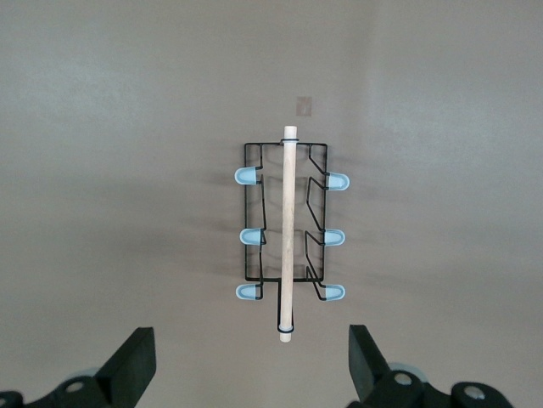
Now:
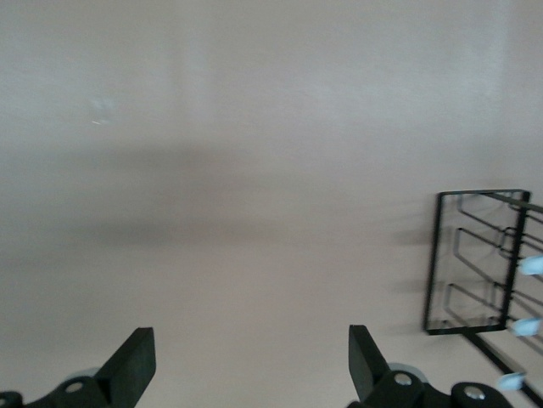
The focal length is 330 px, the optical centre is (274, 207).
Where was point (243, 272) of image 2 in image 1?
[385, 255]
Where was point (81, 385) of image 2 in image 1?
on the gripper
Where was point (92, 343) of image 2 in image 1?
[244, 299]
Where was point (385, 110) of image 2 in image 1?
[529, 135]
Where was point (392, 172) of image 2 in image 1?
[526, 187]
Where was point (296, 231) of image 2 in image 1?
[436, 226]
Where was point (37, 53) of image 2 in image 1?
[269, 58]
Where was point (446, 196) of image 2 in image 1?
out of view
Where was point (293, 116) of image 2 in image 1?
[453, 130]
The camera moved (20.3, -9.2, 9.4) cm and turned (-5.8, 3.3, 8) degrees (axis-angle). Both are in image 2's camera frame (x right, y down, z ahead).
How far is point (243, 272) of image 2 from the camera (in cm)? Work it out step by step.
Match in image 1: (385, 255)
Lens distortion: small
With the camera's turn undone = (385, 255) rotated by (5.8, -3.3, -8) degrees = (367, 207)
Shift in x = 367 − 243 = 124 px
Pixels from centre = 367 − 274 = 93 px
Depth = (focal length × move right − pixels from centre × move ahead) / shift = (330 × 20.3 − 93 × 9.4) / 124 = (6699 − 874.2) / 124 = 5824.8 / 124 = 47.0 cm
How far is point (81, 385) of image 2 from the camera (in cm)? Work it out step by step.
Match in image 1: it moves with the camera, so can't triangulate
Depth by eye ≈ 10.4 cm
